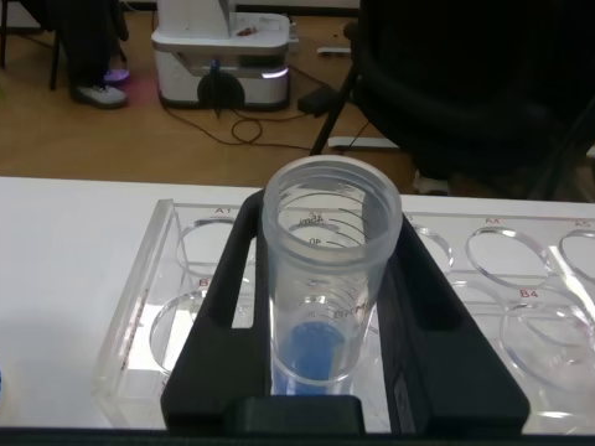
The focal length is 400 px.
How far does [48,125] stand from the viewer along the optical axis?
5.282ft

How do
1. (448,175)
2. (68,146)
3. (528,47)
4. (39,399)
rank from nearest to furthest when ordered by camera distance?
(39,399) → (528,47) → (448,175) → (68,146)

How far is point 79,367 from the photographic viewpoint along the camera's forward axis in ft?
0.583

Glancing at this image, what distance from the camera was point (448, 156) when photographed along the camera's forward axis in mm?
851

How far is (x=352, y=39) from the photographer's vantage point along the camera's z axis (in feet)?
3.131

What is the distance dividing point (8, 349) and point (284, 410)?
175 millimetres

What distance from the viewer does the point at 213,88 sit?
5.459 feet

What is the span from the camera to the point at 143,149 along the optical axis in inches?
59.77

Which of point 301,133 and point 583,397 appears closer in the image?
point 583,397

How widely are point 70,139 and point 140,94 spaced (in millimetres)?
427

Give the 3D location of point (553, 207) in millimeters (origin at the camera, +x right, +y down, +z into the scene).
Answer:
(173, -11, 276)

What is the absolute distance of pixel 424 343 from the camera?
0.251 feet

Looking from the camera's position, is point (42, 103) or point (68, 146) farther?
point (42, 103)

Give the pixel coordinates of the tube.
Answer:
(334, 248)

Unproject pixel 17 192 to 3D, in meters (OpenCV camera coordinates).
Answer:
(-0.189, -0.021, 0.261)

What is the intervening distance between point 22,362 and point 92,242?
75 millimetres

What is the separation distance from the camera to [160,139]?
5.163 ft

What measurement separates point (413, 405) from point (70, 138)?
1783mm
